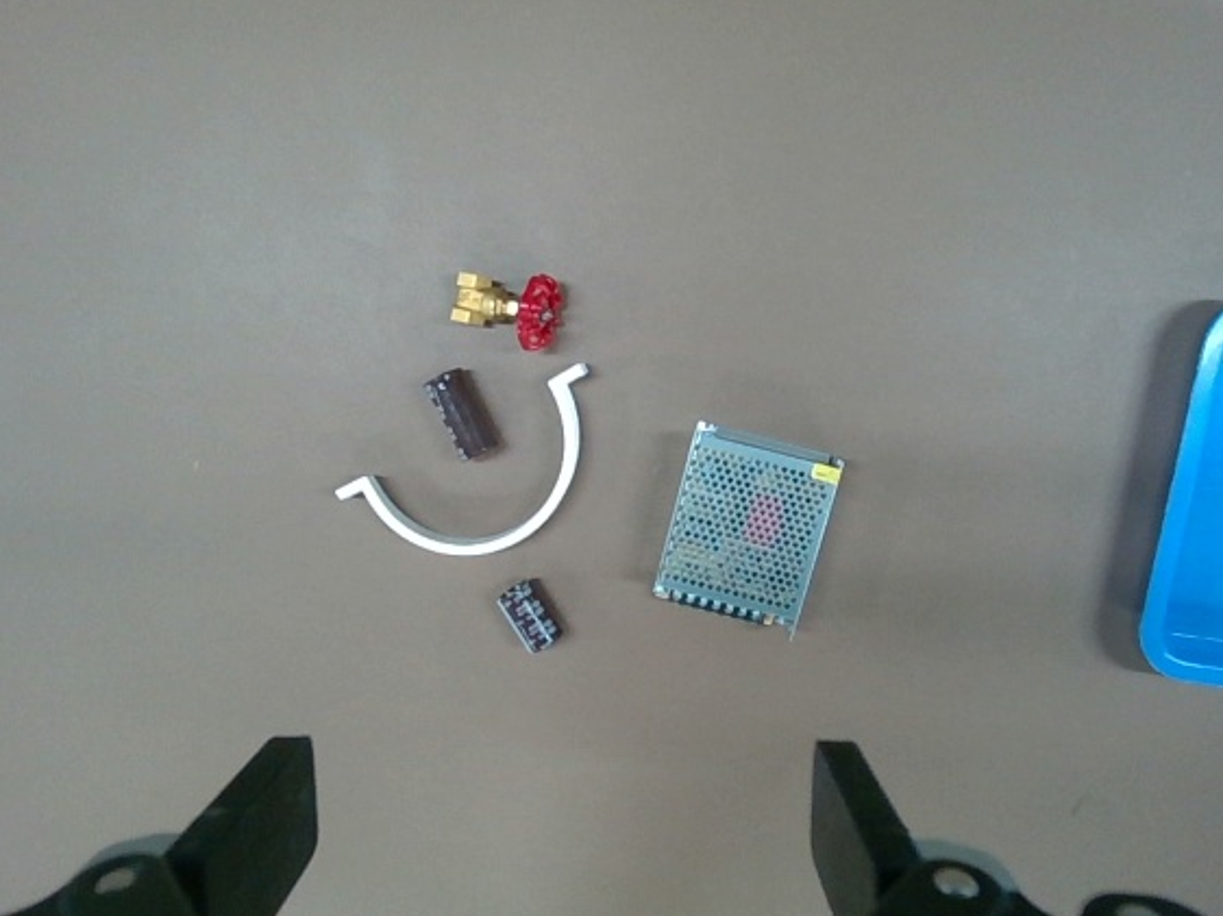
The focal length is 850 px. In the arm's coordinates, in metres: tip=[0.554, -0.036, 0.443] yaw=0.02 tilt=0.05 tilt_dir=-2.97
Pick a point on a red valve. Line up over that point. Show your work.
Red valve: pixel (538, 305)
Where the gripper would land: (635, 494)
Gap right in the image ≈ -0.058 m
Gap up in the image ≈ 0.132 m
Image right, in the arm's axes = (cos(yaw), sin(yaw)) = (cos(0.02), sin(0.02)) = (1.000, 0.020)
Image up, in the arm's axes = (-sin(yaw), cos(yaw)) = (-0.020, 1.000)
Move = gap right × image right + gap up × image up = -0.058 × (1.000, 0.020) + 0.132 × (-0.020, 1.000) = (-0.061, 0.131) m
New position = tip + move = (0.554, -0.036) + (-0.061, 0.131) = (0.493, 0.095) m
Distance to move = √((-0.061)² + 0.131²) = 0.145 m
Lined up before moving (within 0.02 m)? 0.145 ≥ 0.02, so no
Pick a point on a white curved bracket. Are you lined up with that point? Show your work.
White curved bracket: pixel (442, 545)
Where the gripper would land: (635, 494)
Gap right in the image ≈ -0.137 m
Gap up in the image ≈ -0.031 m
Image right, in the arm's axes = (cos(yaw), sin(yaw)) = (cos(0.02), sin(0.02)) = (1.000, 0.020)
Image up, in the arm's axes = (-sin(yaw), cos(yaw)) = (-0.020, 1.000)
Move = gap right × image right + gap up × image up = -0.137 × (1.000, 0.020) + (-0.031) × (-0.020, 1.000) = (-0.136, -0.034) m
New position = tip + move = (0.554, -0.036) + (-0.136, -0.034) = (0.418, -0.070) m
Distance to move = √((-0.136)² + (-0.034)²) = 0.140 m
Lined up (within 0.02 m)? 0.140 ≥ 0.02, so no
